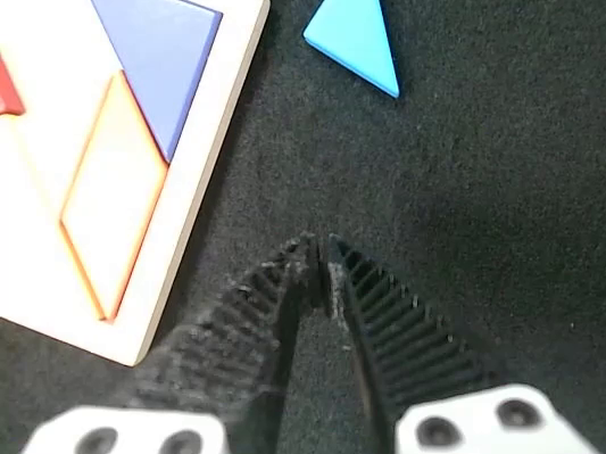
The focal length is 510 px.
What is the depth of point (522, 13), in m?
0.161
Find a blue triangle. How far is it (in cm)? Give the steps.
Pixel: (354, 23)
Opposite edges: (304, 36), (384, 18)
Size in the image = √((384 - 304)² + (36 - 18)²) = 82 px
Physical size ≈ 2.5 cm
Distance = focal length · physical size / size in the image = 510 · 2.5 / 82 = 15.5 cm
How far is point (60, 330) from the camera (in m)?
0.160
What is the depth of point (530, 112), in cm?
16.1
